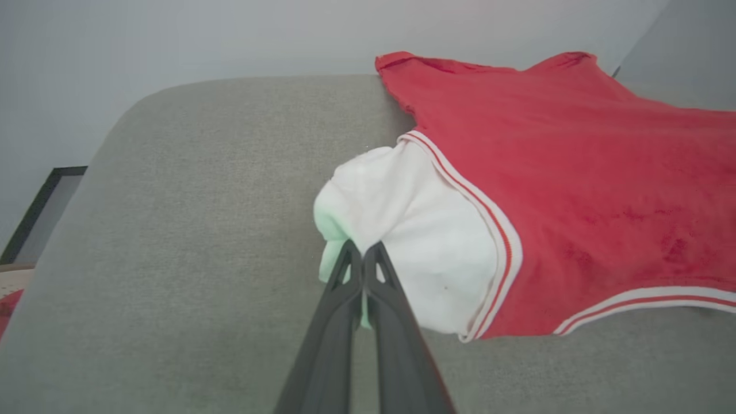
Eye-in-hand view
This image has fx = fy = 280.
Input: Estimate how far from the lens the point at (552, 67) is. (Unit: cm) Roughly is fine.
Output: Somewhere near 40 cm.
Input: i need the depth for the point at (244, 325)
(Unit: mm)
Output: Depth: 203 mm.
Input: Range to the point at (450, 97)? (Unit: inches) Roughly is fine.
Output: I'd say 13 in.
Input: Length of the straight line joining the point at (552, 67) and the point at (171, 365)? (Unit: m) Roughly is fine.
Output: ~0.57 m
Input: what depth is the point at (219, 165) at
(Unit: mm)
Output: It's roughly 282 mm from the lens.
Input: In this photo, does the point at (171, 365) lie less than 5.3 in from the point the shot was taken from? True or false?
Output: false
